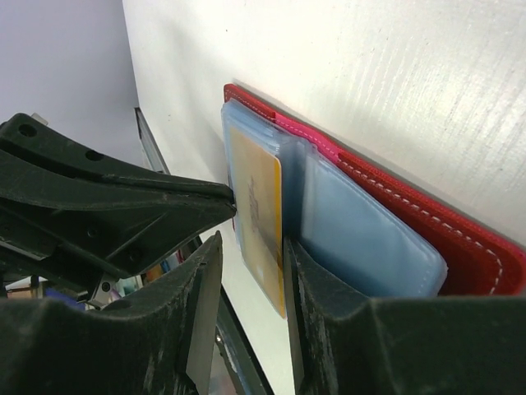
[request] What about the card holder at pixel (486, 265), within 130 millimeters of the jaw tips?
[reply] yes
